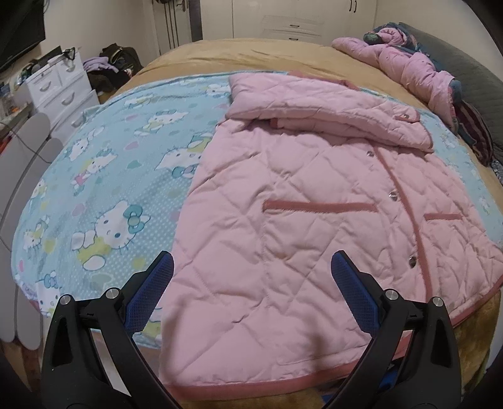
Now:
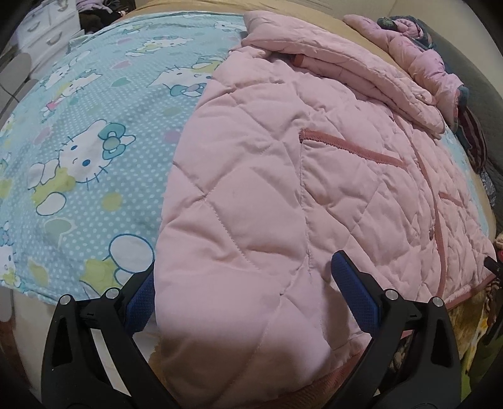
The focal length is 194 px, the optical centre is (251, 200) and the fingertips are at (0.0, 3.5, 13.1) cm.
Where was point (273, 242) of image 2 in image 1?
[233, 288]
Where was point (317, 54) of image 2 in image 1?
[288, 114]
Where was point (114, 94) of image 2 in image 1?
[130, 176]
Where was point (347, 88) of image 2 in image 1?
[320, 140]
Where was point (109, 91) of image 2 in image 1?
[125, 173]
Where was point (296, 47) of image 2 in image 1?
[268, 113]
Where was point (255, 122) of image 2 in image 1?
[228, 202]
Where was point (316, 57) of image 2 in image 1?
[288, 116]
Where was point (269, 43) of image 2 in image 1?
[245, 114]
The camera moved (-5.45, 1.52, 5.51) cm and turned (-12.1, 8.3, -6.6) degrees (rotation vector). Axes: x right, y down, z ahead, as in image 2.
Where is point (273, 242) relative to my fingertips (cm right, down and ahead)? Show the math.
Match in image 1: (233, 288)
Lens distortion: small
Corrected for the turn = (233, 288) rotated by (12.1, -8.3, 6.6) degrees = (199, 240)
Parallax in x = 199 - 273 = -74 px
Pixels from centre = 199 - 251 = -52 px
Depth = (focal length * move right - pixels from centre * move ahead) / parallax = (194 * (-5.45) - (-52) * 5.51) / (-74) = (-1057.3 - (-286.52)) / (-74) = -770.78 / (-74) = 10.4 cm
Right of the camera = (x - centre x) * depth / focal length = (273 - 251) * 10.4 / 194 = 1.2 cm
Down from the camera = (y - centre y) * depth / focal length = (242 - 200) * 10.4 / 194 = 2.3 cm
Offset = (right, down, depth) - fingertips = (1.2, 2.3, 10.4) - (0.0, 3.5, 13.1) = (1.2, -1.2, -2.7) cm
Would closing now pinch that exact spot? no
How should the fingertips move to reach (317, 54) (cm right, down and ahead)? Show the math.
Match in image 1: (288, 114)
Lens distortion: too large to triangulate
Estimated depth ≈ 20.2 cm
Right of the camera ≈ 9.3 cm
Down from the camera ≈ -20.5 cm
Offset = (right, down, depth) - fingertips = (9.3, -20.5, 20.2) - (0.0, 3.5, 13.1) = (9.3, -24.0, 7.1) cm
Would closing now pinch that exact spot? no
